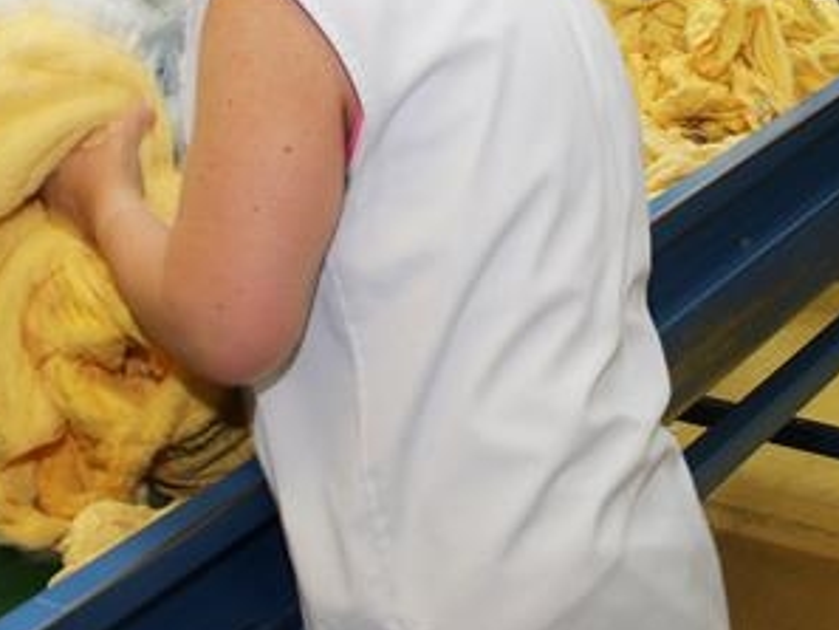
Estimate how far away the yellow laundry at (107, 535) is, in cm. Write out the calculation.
Opposite edges: (47, 586), (173, 505)
True span ~ 11.0 cm
Span in the image = sqrt((173 - 47)**2 + (586 - 505)**2) = 150 px
Focal length ~ 1940 px
Depth = focal length * true span / span in the image = 1940 * 11.0 / 150 = 142.3 cm
